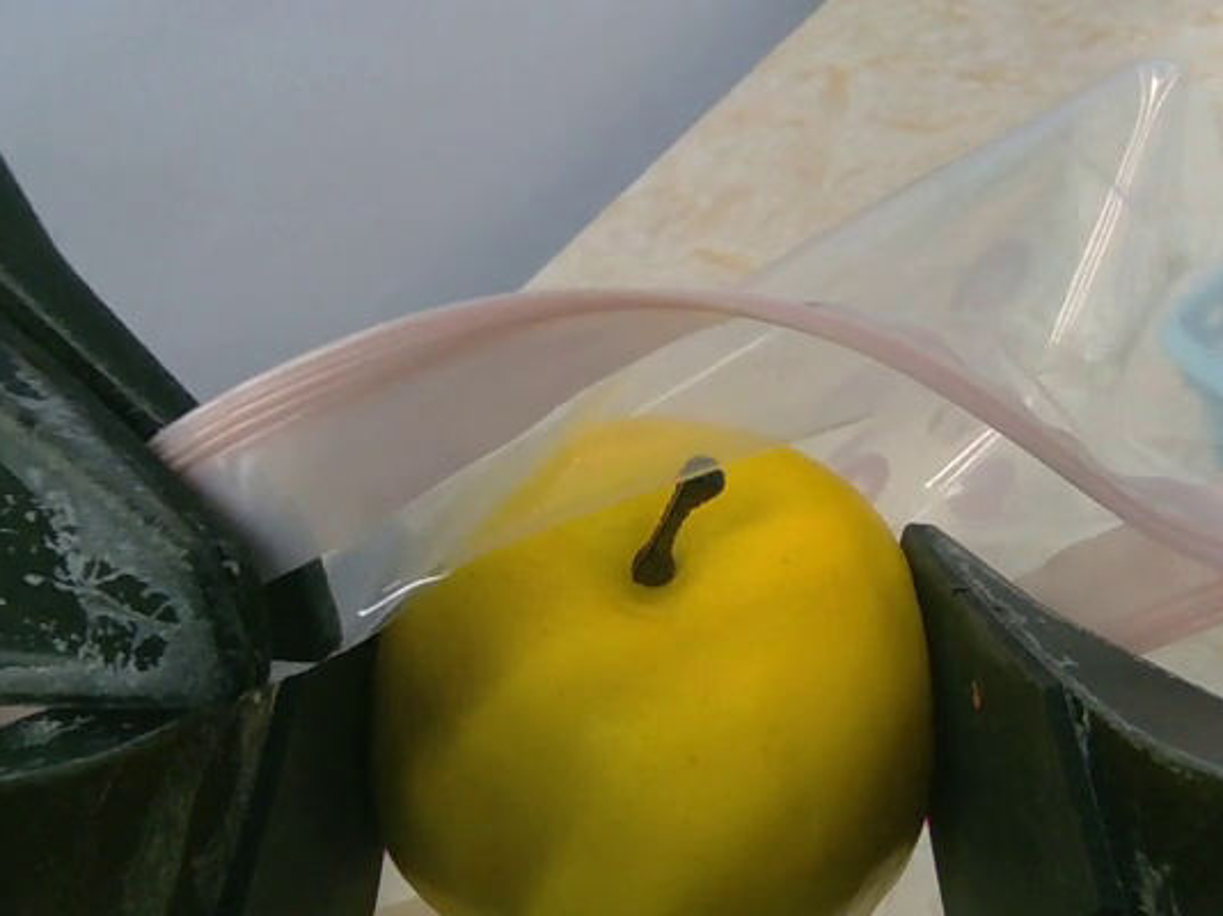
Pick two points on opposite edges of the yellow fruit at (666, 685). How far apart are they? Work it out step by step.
Physical size ≈ 6.3 cm
Edges: (376, 685), (928, 685)
Size in pixels = 928 - 376 = 552 px
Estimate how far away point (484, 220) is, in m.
0.754
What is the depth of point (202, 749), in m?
0.076
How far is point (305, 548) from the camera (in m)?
0.080
